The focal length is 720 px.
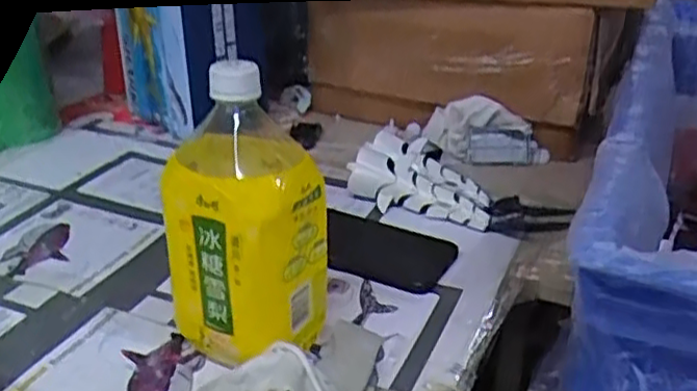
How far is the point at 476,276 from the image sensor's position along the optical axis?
62.4 cm

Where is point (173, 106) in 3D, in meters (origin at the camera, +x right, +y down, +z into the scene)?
(-0.203, -0.103, 0.837)

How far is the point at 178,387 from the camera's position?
1.573ft

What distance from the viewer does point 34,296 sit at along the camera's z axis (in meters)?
0.572

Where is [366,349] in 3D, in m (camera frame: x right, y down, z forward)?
(0.013, 0.109, 0.509)

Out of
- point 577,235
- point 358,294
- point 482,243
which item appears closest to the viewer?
point 577,235

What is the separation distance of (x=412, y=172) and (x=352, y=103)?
0.233 meters

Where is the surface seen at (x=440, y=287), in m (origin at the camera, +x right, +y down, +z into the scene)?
(0.075, 0.075, 0.589)

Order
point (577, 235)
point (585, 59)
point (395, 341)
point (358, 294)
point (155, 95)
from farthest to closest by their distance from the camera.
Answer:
point (155, 95) > point (585, 59) > point (358, 294) > point (395, 341) > point (577, 235)

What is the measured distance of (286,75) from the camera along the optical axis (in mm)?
961

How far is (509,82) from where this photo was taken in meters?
0.812

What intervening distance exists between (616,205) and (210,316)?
28.8 centimetres

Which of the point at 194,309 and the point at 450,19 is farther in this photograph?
the point at 450,19

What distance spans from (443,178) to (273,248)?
12.00 inches

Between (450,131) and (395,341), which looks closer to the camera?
(395,341)

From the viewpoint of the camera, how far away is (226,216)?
1.431ft

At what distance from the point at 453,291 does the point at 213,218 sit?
230mm

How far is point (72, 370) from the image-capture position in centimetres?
49.1

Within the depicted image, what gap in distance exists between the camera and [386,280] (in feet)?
1.950

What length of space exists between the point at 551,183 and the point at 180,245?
491mm

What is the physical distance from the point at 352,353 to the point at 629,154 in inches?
10.96

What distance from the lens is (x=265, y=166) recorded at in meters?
0.515

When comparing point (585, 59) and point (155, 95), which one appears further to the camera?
point (155, 95)
